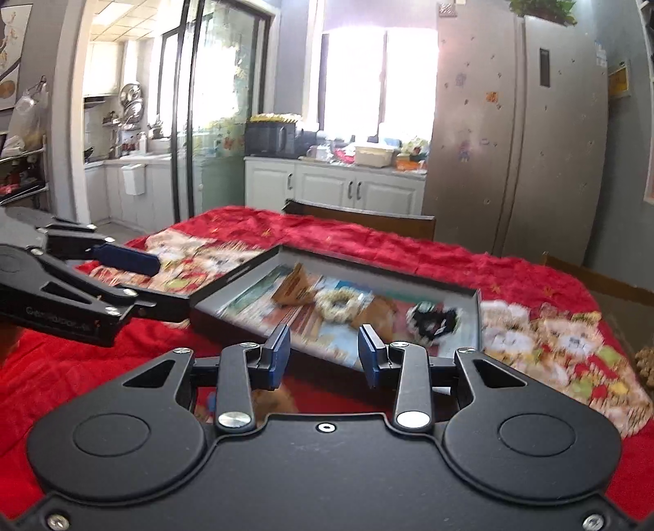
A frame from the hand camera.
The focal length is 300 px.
Q1. Measure the straight-line distance from the surface at (319, 12) to the surface at (334, 325).
A1. 2.65 m

Q2. How far back from the lens is the surface at (319, 12)?
A2. 1.93 m

Q3. how far is it the surface at (313, 70) to the surface at (124, 306)
A3. 2.55 m

Q4. The surface at (334, 325) or the surface at (313, 70), farther from camera?
A4. the surface at (313, 70)

Q5. I'm wondering how far the surface at (421, 33) is from the surface at (375, 323).
A5. 2.33 m

Q6. The surface at (124, 306) or the surface at (375, 323): which one is farther away from the camera?
A6. the surface at (375, 323)

